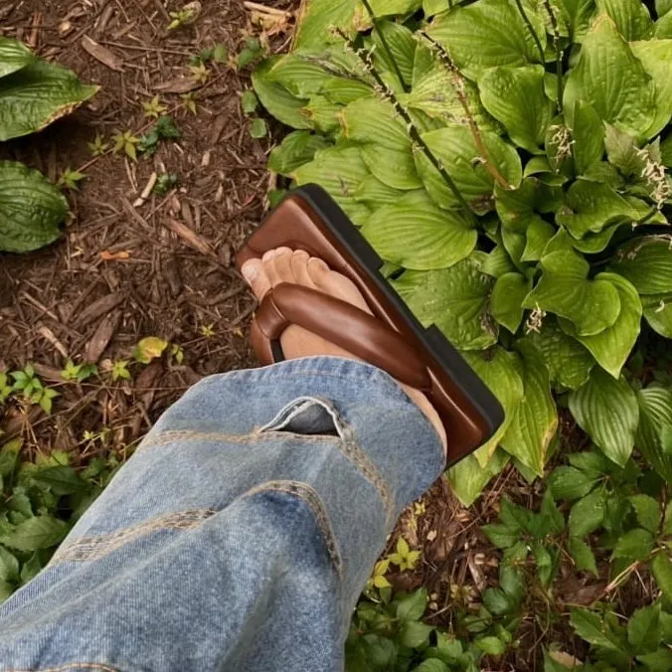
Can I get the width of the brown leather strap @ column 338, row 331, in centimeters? 3.4 cm
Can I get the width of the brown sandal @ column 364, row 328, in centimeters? 12.0 cm
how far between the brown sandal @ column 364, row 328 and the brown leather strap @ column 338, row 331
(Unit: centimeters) 2.1 cm
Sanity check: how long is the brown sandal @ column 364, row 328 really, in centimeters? 25.7 cm
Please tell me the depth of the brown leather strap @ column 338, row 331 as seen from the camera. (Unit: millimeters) 913 mm
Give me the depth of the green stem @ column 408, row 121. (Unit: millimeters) 1010 mm
